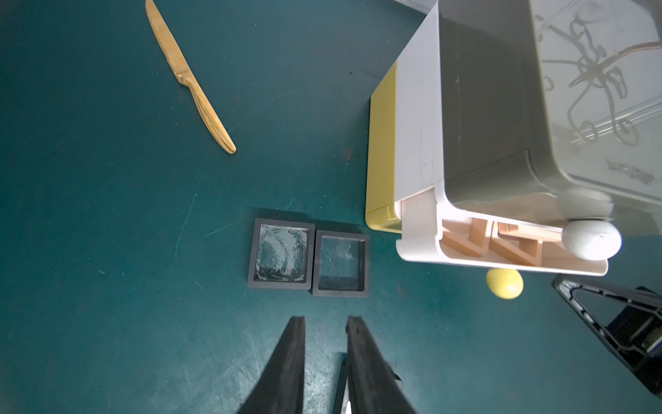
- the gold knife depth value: 281 mm
